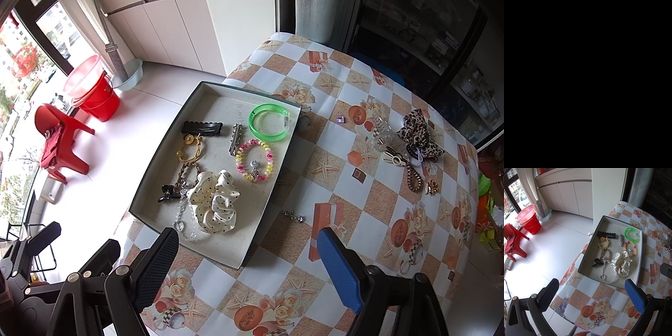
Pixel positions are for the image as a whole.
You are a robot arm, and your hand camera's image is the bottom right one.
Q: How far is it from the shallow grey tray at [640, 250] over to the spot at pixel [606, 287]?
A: 7.9 in
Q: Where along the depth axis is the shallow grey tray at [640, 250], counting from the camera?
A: 10.7 in
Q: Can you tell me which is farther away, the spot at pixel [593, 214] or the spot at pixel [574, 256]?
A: The spot at pixel [574, 256]
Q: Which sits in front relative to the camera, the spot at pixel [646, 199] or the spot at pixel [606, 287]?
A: The spot at pixel [606, 287]
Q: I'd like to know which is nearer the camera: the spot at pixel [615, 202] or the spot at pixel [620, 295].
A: The spot at pixel [620, 295]
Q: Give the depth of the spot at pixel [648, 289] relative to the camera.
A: 8.9 in
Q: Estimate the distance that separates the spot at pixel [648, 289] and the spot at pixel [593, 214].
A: 32.6 in
